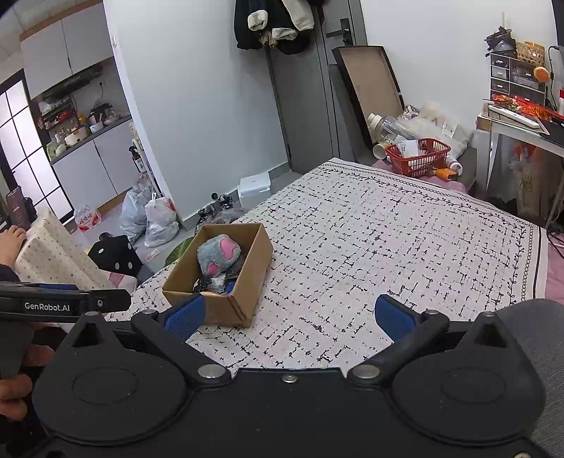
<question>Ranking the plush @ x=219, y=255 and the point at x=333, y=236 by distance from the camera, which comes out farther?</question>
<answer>From the camera's viewpoint, the farther of the plush @ x=219, y=255 and the point at x=333, y=236 is the point at x=333, y=236.</answer>
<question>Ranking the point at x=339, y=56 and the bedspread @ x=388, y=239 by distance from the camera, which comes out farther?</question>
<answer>From the camera's viewpoint, the farther of the point at x=339, y=56 and the bedspread @ x=388, y=239 is the point at x=339, y=56.</answer>
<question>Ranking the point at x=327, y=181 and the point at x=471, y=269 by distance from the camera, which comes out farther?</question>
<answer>From the camera's viewpoint, the farther of the point at x=327, y=181 and the point at x=471, y=269 is the point at x=327, y=181.</answer>
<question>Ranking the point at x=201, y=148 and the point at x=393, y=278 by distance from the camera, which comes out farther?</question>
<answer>From the camera's viewpoint, the farther of the point at x=201, y=148 and the point at x=393, y=278 is the point at x=201, y=148.</answer>
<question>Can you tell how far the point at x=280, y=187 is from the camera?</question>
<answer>In camera coordinates, the point at x=280, y=187 has a depth of 177.3cm.</answer>
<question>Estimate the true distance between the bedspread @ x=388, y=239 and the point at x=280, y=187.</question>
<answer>A straight line from the bedspread @ x=388, y=239 to the point at x=280, y=187 would be 130.3cm long.</answer>
